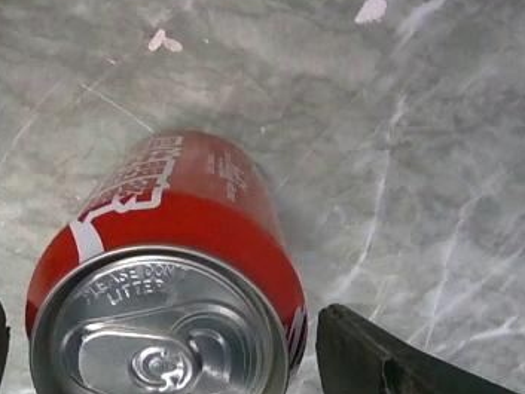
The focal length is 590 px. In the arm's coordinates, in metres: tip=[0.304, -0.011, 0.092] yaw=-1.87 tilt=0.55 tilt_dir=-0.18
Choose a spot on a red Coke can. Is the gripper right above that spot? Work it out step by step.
Red Coke can: pixel (167, 320)
Where the gripper would land: (171, 307)
Offset right in the image: about 0.002 m
Offset up in the image: about 0.011 m (as if seen from straight overhead; perspective puts the point's pixel below the landing spot)
Image right, in the arm's axes = (cos(yaw), sin(yaw)) = (cos(-1.87), sin(-1.87)) = (-0.295, -0.956)
Image up, in the arm's axes = (-sin(yaw), cos(yaw)) = (0.956, -0.295)
Move = offset right * image right + offset up * image up = 0.002 * (-0.295, -0.956) + 0.011 * (0.956, -0.295) = (0.010, -0.005) m
New position = tip + move = (0.304, -0.011) + (0.010, -0.005) = (0.314, -0.016) m
Distance to move = sqrt(0.010^2 + (-0.005)^2) = 0.011 m
Lined up (within 0.02 m)? 0.011 < 0.02, so yes
